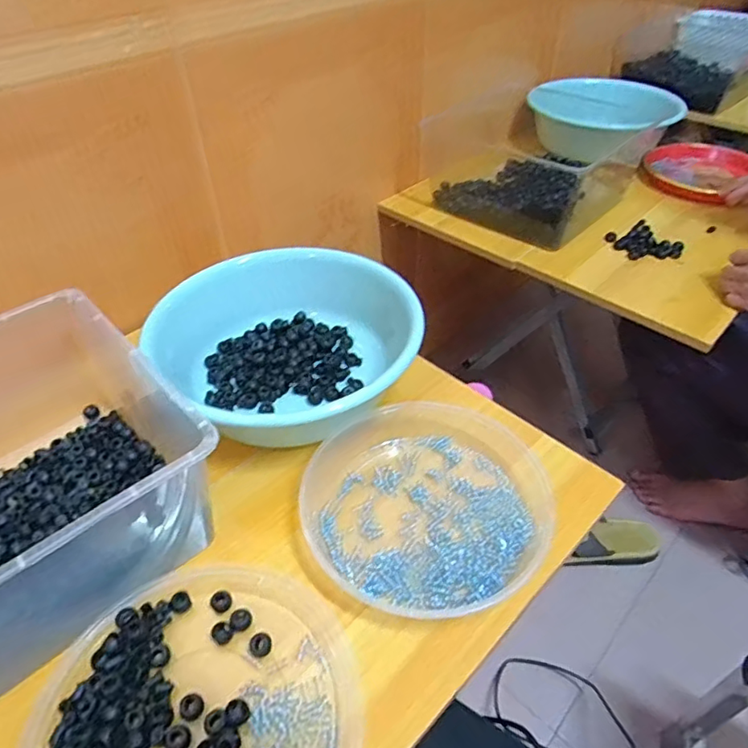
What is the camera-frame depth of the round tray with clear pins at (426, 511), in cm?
53.4
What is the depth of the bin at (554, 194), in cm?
99.7
